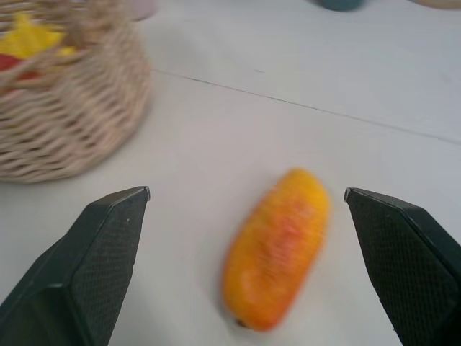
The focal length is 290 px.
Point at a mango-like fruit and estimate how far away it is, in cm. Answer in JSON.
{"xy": [276, 246], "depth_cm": 17.7}
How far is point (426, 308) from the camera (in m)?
0.062
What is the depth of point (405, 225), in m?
0.069
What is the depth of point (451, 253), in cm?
6.0
